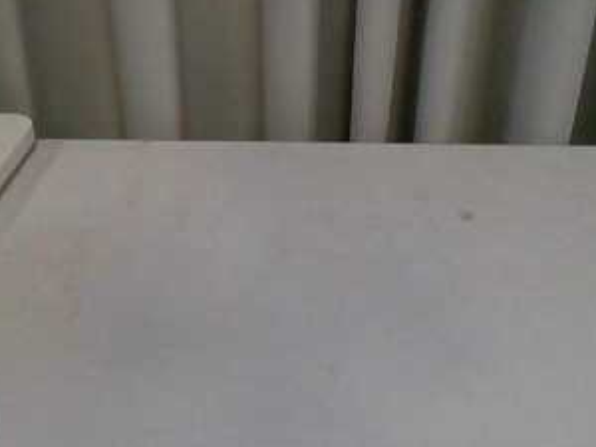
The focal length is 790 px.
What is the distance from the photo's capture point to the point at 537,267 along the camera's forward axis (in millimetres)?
440

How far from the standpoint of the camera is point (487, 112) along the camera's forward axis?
576mm

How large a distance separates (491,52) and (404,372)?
10.93 inches

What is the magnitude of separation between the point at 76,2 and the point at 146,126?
0.336 ft

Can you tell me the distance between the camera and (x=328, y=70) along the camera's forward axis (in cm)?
57.0

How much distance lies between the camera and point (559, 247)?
1.498ft

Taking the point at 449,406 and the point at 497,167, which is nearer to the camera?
the point at 449,406

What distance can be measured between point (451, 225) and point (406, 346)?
0.121 m

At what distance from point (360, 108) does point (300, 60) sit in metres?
0.054

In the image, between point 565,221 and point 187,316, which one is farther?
point 565,221

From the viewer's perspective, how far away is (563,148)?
22.41 inches

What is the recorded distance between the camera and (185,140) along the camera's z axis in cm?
60.8

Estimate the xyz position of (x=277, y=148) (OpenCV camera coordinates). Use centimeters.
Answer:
(-1.5, -5.4, 56.6)

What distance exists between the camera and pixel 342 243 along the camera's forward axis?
45.5 centimetres

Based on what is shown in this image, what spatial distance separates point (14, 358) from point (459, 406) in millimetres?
202

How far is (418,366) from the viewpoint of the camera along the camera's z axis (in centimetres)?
36.5

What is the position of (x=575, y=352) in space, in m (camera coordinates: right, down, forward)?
(0.128, 0.060, 0.377)

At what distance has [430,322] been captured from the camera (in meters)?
0.395

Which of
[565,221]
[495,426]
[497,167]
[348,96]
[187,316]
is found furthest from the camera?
[348,96]

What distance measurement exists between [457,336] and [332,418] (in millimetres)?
84

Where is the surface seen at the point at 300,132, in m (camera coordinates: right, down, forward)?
(0.002, -0.068, 0.587)

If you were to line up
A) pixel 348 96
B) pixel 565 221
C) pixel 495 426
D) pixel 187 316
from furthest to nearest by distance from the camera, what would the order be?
pixel 348 96
pixel 565 221
pixel 187 316
pixel 495 426

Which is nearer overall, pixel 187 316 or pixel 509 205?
pixel 187 316
